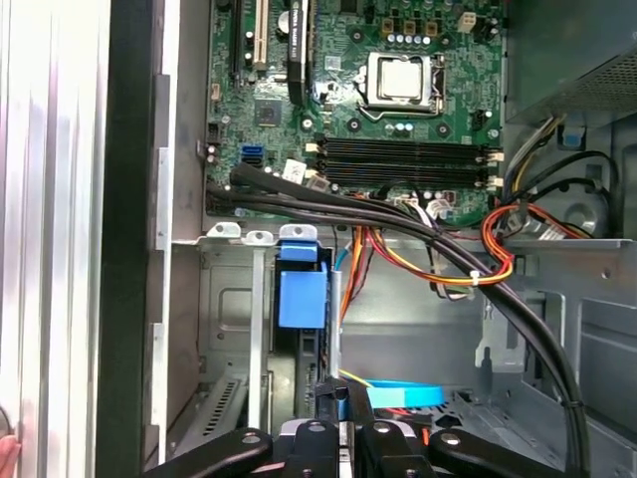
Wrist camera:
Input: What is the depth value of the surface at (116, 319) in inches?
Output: 6.4 in
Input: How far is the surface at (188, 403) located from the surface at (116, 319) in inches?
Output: 5.7 in
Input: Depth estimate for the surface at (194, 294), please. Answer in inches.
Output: 12.3 in
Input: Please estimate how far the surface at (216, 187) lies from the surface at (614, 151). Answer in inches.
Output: 13.6 in
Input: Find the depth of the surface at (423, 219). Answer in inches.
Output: 11.2 in
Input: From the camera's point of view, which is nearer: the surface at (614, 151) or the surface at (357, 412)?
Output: The surface at (357, 412)
